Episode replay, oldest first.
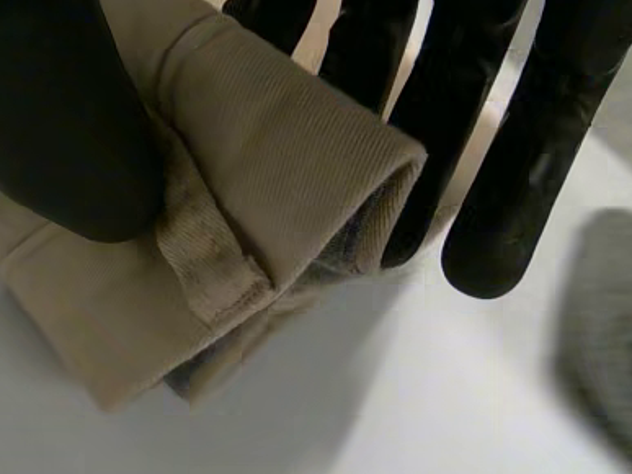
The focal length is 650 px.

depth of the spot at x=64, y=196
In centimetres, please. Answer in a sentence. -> The spot at x=64, y=196 sits about 8.0 centimetres away.
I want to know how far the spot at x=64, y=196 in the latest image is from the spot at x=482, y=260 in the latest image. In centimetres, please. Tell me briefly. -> Just about 7.6 centimetres.
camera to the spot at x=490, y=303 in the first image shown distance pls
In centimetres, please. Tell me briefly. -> Close to 27.8 centimetres.
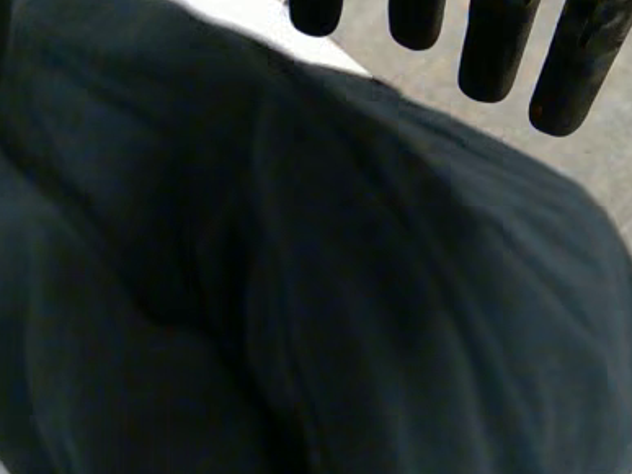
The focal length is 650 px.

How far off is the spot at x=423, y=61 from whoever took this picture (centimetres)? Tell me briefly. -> 82.9 centimetres.
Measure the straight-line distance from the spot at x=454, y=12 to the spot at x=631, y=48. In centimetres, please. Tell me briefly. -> Close to 21.4 centimetres.
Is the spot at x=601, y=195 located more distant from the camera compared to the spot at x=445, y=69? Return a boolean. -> false
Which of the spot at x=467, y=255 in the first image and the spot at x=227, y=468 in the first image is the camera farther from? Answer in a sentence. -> The spot at x=227, y=468 in the first image lies farther out.
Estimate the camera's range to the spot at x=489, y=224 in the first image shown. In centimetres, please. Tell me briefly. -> Close to 12.1 centimetres.
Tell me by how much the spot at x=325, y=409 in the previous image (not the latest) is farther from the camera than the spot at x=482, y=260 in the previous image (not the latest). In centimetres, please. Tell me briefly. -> by 6.3 centimetres
